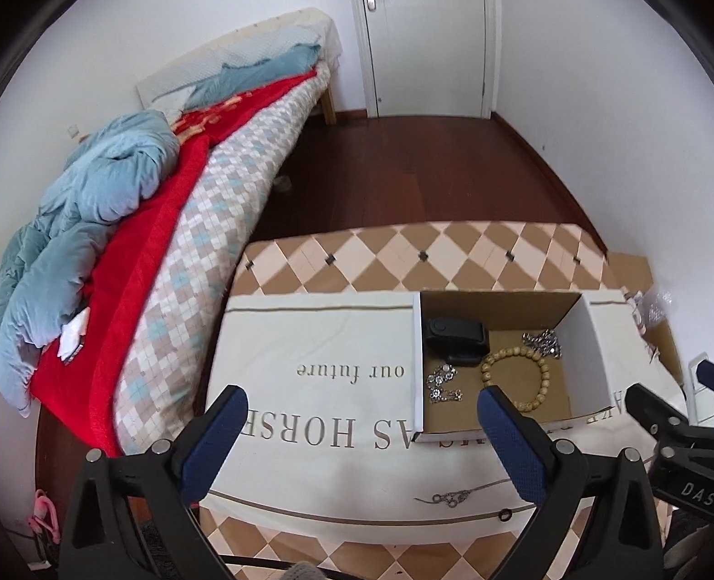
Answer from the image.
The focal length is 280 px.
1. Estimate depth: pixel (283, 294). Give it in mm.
341 mm.
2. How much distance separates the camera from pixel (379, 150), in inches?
56.2 in.
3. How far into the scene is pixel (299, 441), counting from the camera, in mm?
235 mm.
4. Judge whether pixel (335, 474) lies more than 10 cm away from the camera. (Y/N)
Y.
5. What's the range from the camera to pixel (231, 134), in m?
0.666 m.
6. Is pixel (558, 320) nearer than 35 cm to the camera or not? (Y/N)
Y.
